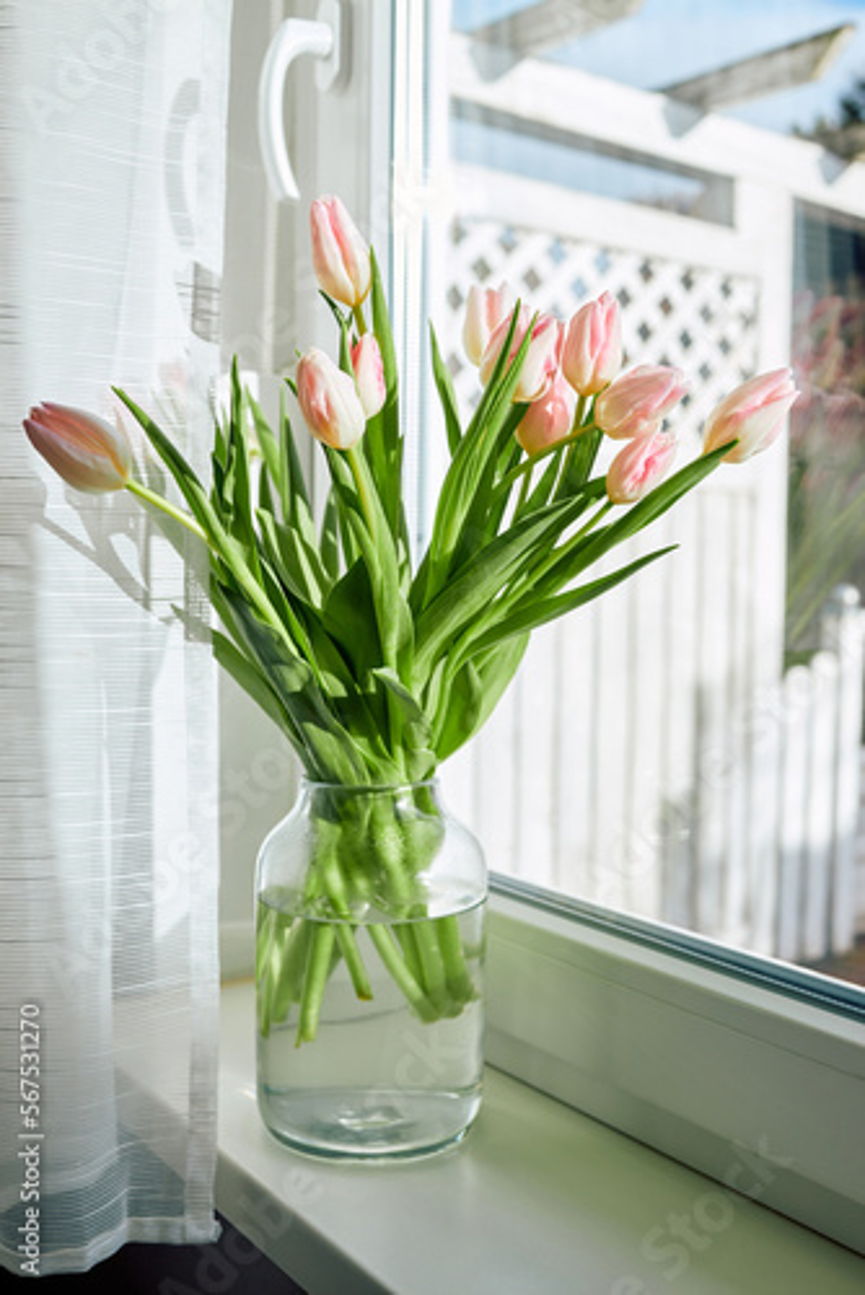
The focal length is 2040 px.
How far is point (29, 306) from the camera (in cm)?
101.7
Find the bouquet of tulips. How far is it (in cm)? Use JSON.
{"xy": [361, 578], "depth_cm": 103.4}
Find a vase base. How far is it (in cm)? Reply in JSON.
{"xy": [369, 1122], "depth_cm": 106.0}
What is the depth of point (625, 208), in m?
1.214
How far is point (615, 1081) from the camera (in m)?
1.100
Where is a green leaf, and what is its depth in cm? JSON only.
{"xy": [472, 462], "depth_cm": 103.2}
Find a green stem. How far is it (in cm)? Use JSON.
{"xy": [314, 982], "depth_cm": 105.4}
